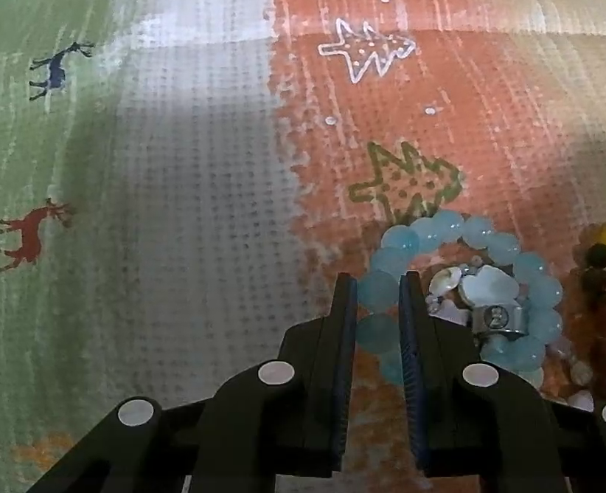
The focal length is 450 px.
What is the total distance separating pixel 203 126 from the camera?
16.6 cm

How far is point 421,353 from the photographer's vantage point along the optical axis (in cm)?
8.8

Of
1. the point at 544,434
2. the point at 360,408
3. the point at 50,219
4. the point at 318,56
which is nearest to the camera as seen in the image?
the point at 544,434

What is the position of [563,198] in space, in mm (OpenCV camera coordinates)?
(101, -17, 155)

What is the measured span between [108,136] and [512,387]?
0.16 metres

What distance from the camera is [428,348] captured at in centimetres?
8.9

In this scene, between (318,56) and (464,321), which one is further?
(318,56)

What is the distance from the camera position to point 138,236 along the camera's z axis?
0.15m

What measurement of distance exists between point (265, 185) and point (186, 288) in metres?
0.04

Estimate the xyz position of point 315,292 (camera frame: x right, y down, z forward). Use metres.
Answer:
(0.004, 0.015, 0.144)

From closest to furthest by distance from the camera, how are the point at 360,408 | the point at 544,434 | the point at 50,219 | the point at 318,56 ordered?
the point at 544,434, the point at 360,408, the point at 50,219, the point at 318,56

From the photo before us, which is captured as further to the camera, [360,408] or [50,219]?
[50,219]

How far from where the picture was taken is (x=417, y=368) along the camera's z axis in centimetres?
8.5

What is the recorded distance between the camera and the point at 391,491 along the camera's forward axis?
0.393ft

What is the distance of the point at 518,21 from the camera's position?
19.0 cm

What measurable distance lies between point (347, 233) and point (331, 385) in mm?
76

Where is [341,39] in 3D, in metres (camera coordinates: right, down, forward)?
(0.015, -0.090, 0.183)

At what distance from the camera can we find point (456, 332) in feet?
0.31

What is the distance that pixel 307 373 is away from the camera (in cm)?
8.6

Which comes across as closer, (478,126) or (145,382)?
(145,382)

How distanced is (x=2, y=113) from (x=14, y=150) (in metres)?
0.03

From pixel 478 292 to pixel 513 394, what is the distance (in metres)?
0.07

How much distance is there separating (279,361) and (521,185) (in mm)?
121
